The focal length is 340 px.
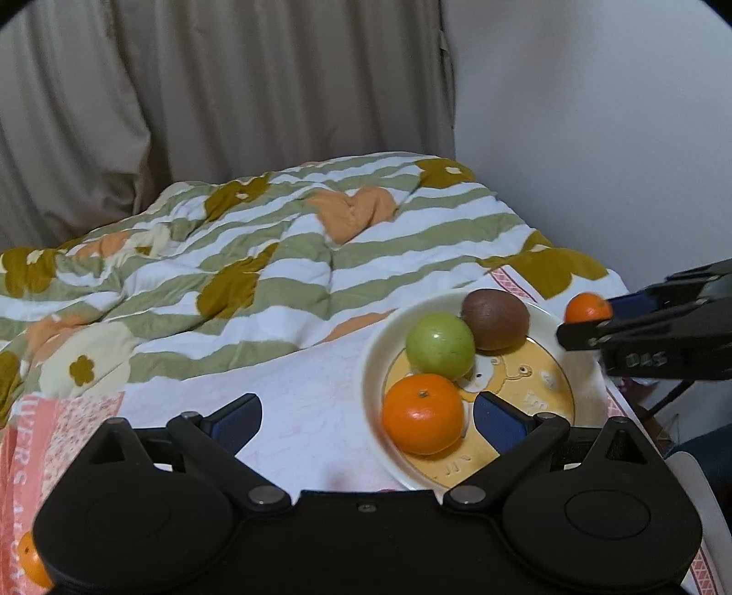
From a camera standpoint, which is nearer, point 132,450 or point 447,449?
point 132,450

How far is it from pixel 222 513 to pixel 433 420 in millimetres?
175

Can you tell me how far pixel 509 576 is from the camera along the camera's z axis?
39mm

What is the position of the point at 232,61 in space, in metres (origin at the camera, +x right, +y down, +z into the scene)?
(-0.461, -0.887, 0.855)

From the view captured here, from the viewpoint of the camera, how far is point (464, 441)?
0.778ft

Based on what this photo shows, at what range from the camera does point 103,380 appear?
0.524m

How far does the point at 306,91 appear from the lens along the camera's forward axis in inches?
40.08

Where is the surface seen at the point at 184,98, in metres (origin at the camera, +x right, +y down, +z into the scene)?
(-0.626, -0.758, 0.864)

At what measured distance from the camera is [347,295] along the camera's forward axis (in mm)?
648

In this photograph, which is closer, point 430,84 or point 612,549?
point 612,549

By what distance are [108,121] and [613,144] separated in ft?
4.703

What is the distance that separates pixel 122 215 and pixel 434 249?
1.142m

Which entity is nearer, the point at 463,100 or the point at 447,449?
the point at 447,449

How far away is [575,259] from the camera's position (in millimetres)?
496

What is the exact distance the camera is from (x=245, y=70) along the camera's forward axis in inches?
35.27

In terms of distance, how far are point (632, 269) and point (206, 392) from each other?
33.84 inches

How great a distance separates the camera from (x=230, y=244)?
76.9 cm

